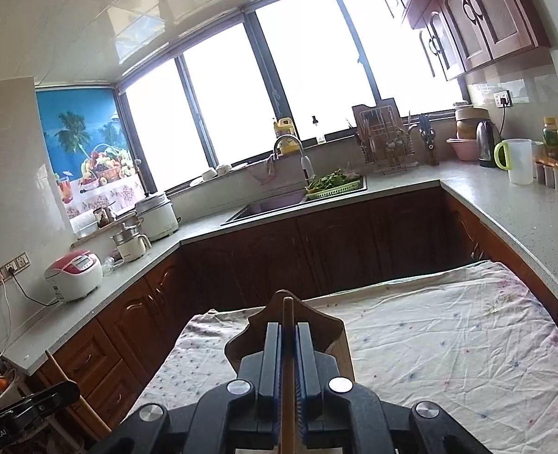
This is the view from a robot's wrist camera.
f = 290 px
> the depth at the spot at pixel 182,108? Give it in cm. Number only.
213.4
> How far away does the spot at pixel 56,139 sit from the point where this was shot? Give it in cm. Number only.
151.1
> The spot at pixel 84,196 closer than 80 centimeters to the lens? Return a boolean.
false
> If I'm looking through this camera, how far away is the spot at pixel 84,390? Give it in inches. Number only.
31.5
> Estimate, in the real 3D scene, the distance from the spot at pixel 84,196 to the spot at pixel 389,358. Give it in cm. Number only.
211.5
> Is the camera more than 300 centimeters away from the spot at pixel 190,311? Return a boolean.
false
